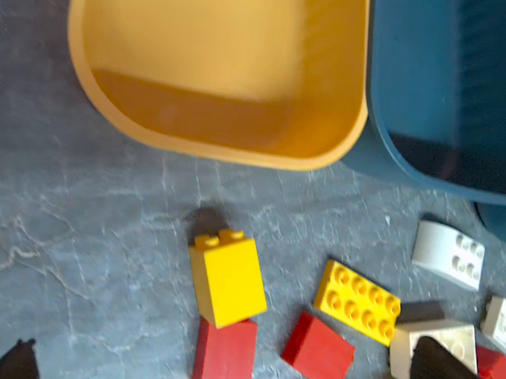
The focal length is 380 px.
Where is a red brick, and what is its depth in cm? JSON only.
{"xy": [316, 351], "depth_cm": 24.3}
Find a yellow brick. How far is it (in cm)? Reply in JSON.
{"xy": [350, 297], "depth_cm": 26.4}
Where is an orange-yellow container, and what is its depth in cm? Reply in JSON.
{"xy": [219, 17], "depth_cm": 26.0}
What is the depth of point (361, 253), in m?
0.28
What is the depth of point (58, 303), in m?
0.21
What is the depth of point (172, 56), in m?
0.24
